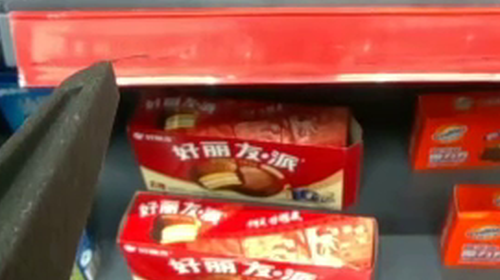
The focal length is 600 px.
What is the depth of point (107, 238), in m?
0.64
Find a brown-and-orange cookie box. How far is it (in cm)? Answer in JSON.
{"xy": [224, 253], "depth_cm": 51.1}
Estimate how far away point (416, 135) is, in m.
0.67
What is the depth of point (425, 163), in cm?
69.1
